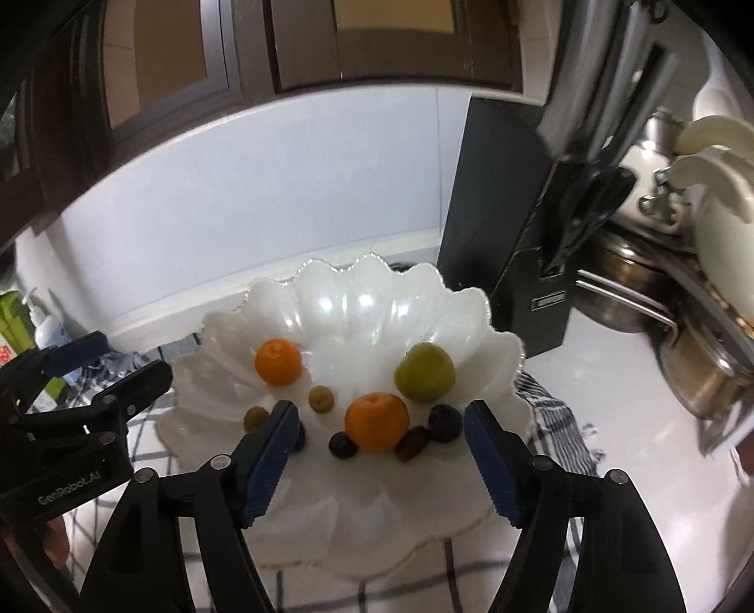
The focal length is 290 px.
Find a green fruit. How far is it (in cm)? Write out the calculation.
Location: (425, 375)
Edges: (404, 358), (449, 391)
Size in the image = √((449 − 404)² + (391 − 358)²) = 56 px
Real size ≈ 4.2 cm
Distance = focal length × real size / size in the image = 290 × 4.2 / 56 = 21.8 cm
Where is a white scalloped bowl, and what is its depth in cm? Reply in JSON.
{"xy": [354, 518], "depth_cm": 15.9}
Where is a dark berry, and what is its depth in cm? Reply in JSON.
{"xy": [446, 420], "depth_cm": 19.5}
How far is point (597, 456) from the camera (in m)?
0.175
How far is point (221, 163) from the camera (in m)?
0.240
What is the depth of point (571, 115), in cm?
10.2
